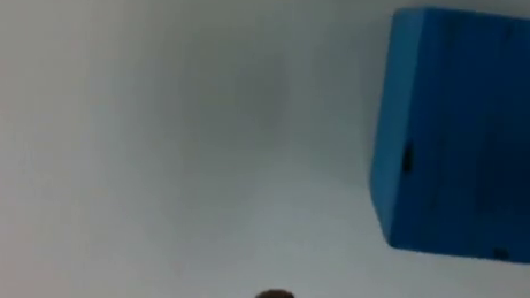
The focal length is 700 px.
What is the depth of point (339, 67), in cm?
19.3
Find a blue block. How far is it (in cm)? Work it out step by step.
Position in the image: (513, 138)
Endpoints: (497, 261), (527, 18)
Size in the image = sqrt((527 - 497)^2 + (261 - 18)^2) = 245 px
Physical size: about 4.9 cm
Distance from the camera = focal length * physical size / size in the image = 700 * 4.9 / 245 = 14.0 cm
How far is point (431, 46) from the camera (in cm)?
13.9
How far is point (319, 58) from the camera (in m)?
0.192
